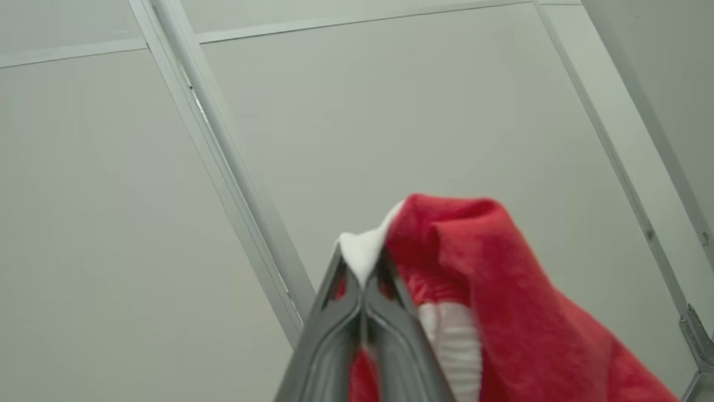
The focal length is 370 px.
[request] Can you measure point <645, 282> to point <325, 92>? Answer in centimetres.
[reply] 98.6
[request] How much larger is the depth of point <645, 282> than that of point <73, 195>? Answer in centimetres.
[reply] 53.8
[request] Identify the one closer to the camera: point <303, 123> or point <559, 238>.
[reply] point <303, 123>
[request] How far back from the lens is point <127, 329>? Answer in centimetres.
[reply] 43.3
[request] Guess how far point <325, 92> is from the lens. Answer in centimetres.
[reply] 65.8
[request] From the camera, how far is point <705, 44>? Answer in centimetres.
[reply] 80.6
[request] What's the spatial distance between point <705, 44> and point <559, 238>? Answer in centimetres.
[reply] 56.6
